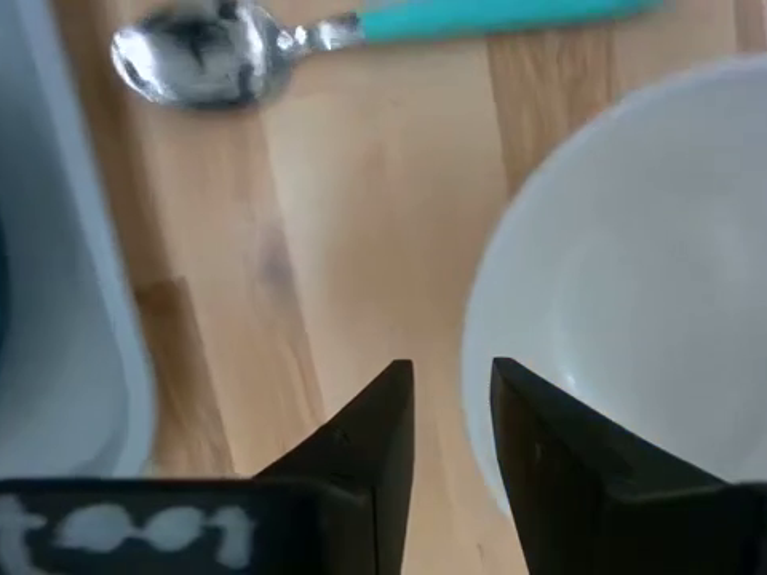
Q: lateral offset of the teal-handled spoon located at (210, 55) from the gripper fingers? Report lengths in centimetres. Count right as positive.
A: -8.1
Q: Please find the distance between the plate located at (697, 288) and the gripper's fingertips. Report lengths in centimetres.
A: 14.2
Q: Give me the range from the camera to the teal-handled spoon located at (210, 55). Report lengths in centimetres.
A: 18.1
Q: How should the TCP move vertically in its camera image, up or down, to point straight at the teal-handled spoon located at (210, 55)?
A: up
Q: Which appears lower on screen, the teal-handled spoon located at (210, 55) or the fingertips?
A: the fingertips
